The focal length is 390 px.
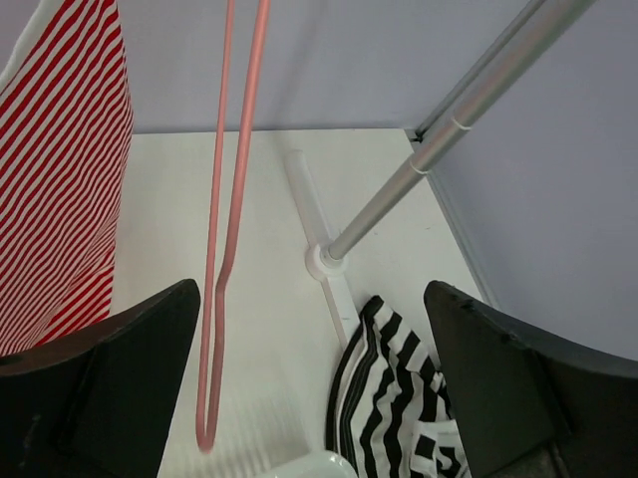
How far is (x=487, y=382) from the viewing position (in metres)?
0.099

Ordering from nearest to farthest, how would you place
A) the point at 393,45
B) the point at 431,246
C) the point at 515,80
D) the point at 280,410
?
the point at 515,80 → the point at 280,410 → the point at 393,45 → the point at 431,246

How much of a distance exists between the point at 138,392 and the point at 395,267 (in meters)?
0.548

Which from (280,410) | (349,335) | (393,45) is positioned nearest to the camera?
(280,410)

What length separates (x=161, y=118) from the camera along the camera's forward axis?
545 mm

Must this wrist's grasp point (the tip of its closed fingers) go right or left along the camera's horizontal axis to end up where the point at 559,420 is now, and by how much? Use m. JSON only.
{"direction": "right", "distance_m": 0.045}

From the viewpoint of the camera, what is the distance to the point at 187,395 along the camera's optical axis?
17.22 inches

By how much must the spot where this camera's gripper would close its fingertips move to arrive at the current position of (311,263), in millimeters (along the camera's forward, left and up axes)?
(401, 11, -10)

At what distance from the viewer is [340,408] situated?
1.562ft

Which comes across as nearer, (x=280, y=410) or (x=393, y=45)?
(x=280, y=410)

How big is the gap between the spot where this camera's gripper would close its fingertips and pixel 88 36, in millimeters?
210

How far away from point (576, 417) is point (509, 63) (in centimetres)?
25.6

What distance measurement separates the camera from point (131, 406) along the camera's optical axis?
9.5 centimetres

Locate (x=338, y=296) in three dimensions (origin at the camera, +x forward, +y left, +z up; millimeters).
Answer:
(540, -25, -74)

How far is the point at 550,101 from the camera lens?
0.595 m

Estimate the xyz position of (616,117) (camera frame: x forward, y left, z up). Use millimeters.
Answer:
(523, -403, 171)

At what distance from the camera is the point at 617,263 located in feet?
1.808

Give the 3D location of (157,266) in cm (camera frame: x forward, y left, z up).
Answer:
(48.6, 20.5, -3.0)

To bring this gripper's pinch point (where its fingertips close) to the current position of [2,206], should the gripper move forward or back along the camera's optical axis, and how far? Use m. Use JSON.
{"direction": "forward", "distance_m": 0.050}

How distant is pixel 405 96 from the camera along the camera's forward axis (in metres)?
0.689

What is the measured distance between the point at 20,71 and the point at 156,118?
391mm

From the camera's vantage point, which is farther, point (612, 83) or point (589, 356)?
point (612, 83)

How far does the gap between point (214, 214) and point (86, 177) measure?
250 mm

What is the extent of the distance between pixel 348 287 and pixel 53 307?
36.6cm

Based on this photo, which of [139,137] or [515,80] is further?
[139,137]

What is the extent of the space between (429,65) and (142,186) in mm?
484

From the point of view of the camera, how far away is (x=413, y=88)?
0.675 metres
